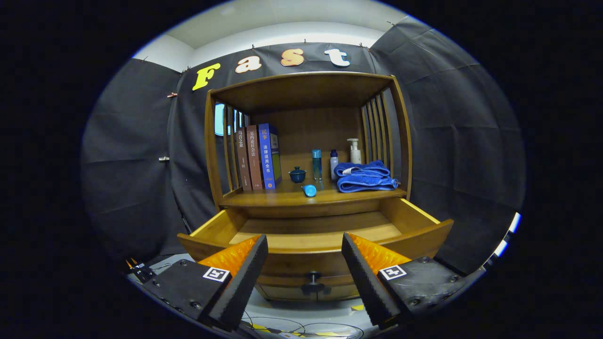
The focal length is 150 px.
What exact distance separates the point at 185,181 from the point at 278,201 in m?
1.148

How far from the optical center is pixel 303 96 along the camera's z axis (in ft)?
1.588

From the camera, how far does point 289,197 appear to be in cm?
41.9

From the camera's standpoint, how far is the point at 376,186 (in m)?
0.400

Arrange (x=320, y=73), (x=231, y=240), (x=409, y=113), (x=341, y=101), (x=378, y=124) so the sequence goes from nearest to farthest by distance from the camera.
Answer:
1. (x=320, y=73)
2. (x=231, y=240)
3. (x=378, y=124)
4. (x=341, y=101)
5. (x=409, y=113)

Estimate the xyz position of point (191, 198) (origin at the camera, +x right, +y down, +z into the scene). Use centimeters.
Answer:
(-98.1, 22.9, 105.8)

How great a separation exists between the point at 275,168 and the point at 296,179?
0.300 ft

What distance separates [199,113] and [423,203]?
1.806 metres

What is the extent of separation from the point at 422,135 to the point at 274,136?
85.7 centimetres

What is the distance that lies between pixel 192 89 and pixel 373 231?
170.6cm

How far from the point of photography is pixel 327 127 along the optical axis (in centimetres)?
66.3

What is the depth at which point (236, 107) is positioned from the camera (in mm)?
497

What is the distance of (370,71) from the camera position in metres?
0.924

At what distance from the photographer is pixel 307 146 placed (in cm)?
68.2

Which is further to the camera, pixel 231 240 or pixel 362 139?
pixel 362 139

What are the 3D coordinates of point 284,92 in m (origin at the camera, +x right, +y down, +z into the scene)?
(-0.066, -0.311, 0.431)

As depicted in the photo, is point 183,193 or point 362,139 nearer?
point 362,139

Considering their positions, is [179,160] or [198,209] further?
[198,209]

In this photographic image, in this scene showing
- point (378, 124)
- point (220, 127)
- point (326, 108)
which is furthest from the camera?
point (220, 127)

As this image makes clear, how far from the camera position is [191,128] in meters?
0.960

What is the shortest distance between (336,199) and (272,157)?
0.312 metres

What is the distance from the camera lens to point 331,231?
398 mm

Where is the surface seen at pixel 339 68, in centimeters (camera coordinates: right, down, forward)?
(28.1, -99.2, 92.6)
